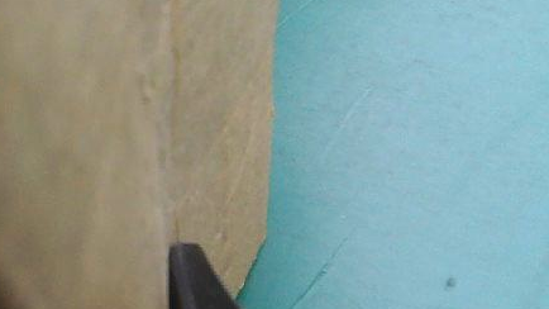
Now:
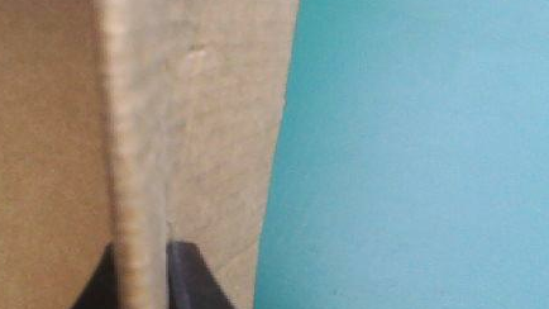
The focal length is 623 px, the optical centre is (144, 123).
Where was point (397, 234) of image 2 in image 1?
out of view
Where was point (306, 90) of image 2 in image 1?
out of view
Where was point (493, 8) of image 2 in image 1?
out of view
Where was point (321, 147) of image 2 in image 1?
out of view
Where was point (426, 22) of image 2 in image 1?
out of view
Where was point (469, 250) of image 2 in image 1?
out of view
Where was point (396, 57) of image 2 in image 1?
out of view
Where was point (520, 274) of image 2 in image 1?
out of view
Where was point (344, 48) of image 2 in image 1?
out of view
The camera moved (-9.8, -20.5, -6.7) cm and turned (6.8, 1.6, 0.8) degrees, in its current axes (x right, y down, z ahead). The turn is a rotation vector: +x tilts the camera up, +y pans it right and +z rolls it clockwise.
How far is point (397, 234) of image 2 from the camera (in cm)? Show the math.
In image 1: out of view, so can't triangulate
Depth ~ 37.2 cm
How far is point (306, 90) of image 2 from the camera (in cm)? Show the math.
In image 1: out of view, so can't triangulate
Depth ~ 43.0 cm
